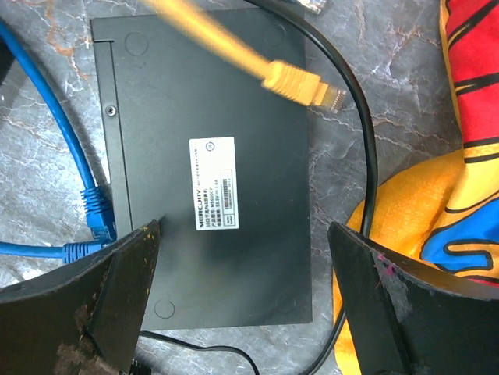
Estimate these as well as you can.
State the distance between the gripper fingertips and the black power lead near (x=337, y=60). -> About 89 mm.
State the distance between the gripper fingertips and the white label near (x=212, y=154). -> About 40 mm.
